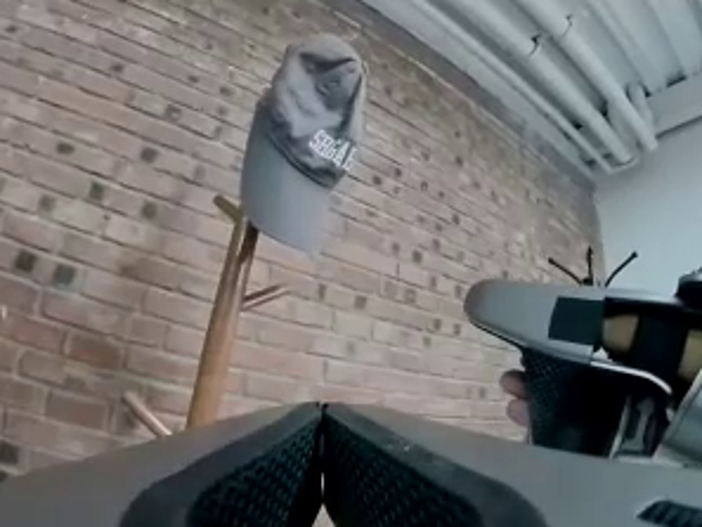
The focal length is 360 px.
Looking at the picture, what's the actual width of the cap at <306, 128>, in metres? Approx. 0.114m
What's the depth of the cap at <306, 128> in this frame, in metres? Approx. 0.365m
